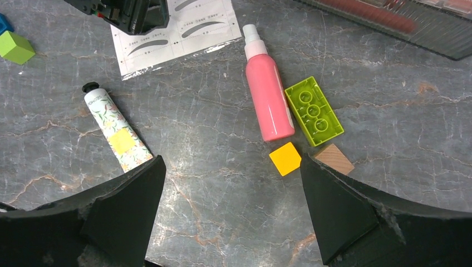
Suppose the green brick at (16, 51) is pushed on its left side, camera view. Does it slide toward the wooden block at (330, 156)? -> Yes.
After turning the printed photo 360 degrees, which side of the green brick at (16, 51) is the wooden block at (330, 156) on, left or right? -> Right.
